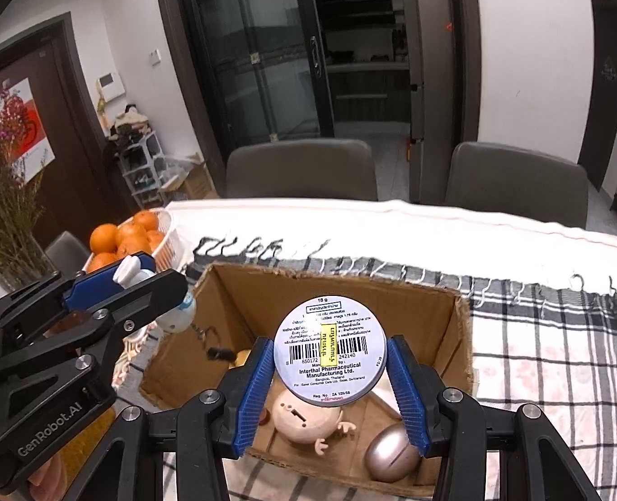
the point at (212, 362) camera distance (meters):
0.263
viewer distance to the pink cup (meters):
pink cup not visible
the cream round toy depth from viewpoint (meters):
0.232
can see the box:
yes
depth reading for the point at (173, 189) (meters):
1.547
